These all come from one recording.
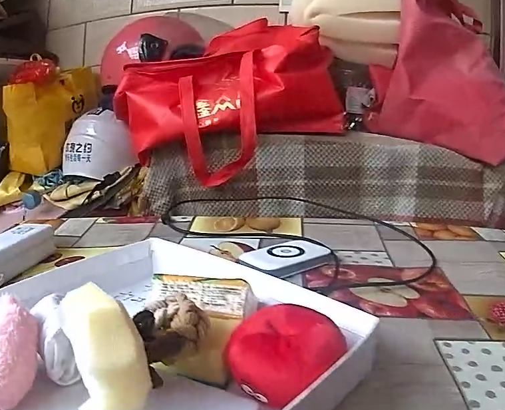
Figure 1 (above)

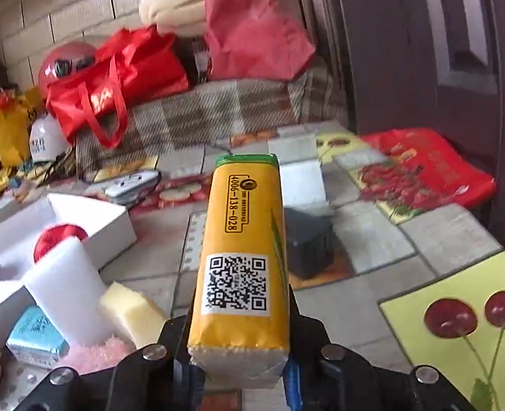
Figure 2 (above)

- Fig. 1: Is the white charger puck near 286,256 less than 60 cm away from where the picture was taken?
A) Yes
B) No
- A
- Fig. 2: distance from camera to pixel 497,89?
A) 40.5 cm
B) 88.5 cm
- A
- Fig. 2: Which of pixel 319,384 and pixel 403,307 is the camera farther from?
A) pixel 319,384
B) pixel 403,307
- B
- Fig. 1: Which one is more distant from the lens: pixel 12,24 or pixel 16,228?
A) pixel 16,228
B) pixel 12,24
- B
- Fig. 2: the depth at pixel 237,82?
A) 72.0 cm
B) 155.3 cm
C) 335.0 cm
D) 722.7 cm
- A
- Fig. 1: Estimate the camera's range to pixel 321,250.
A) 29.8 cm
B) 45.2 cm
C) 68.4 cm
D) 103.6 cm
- B
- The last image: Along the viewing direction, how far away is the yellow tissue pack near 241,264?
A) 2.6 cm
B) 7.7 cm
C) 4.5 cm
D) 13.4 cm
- B
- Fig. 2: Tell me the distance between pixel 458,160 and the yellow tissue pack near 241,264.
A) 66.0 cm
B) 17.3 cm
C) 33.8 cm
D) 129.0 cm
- A
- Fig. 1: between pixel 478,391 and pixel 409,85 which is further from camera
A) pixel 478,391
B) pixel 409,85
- B
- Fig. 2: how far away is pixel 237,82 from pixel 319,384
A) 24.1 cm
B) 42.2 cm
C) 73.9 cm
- C
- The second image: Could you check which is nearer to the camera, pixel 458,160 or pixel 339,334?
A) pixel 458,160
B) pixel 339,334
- B
